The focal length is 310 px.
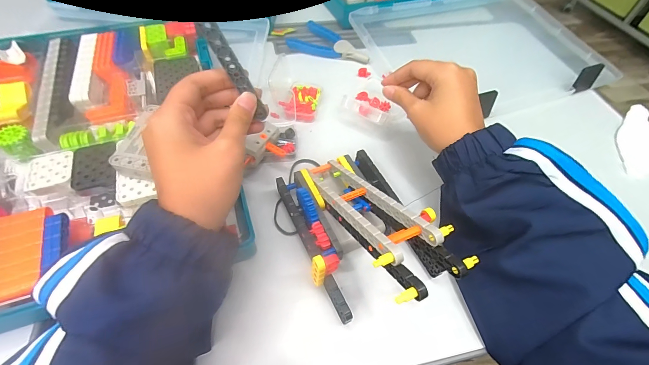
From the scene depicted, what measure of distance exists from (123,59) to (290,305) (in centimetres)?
35.8

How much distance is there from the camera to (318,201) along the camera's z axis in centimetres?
30.1

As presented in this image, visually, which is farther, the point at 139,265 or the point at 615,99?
the point at 615,99

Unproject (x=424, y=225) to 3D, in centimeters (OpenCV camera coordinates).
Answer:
(7.0, 3.0, 21.4)

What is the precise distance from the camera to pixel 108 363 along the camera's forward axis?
17.5 centimetres

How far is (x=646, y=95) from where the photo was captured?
1385 millimetres

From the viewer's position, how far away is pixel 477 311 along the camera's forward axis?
264 mm

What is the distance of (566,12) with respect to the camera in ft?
6.18

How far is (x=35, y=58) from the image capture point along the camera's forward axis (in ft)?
1.23

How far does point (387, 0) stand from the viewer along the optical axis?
0.53 metres

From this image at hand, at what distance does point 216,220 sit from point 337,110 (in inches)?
10.06

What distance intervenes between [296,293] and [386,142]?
213 millimetres

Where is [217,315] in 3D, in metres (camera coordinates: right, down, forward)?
(-0.092, 0.114, 0.264)

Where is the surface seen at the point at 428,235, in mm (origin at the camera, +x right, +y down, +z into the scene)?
(72, 36, 213)

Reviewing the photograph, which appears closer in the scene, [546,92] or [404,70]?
[404,70]

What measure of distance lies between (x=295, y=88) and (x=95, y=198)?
0.27m

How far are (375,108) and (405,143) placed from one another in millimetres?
66

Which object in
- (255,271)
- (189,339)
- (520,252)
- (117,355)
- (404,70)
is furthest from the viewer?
(404,70)

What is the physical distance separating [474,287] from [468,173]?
99mm

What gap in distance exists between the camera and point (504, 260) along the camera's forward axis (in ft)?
0.80

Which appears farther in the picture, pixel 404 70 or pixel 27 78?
pixel 27 78

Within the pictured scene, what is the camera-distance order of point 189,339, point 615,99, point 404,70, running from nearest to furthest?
point 189,339
point 404,70
point 615,99

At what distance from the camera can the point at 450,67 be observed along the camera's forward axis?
0.927 feet
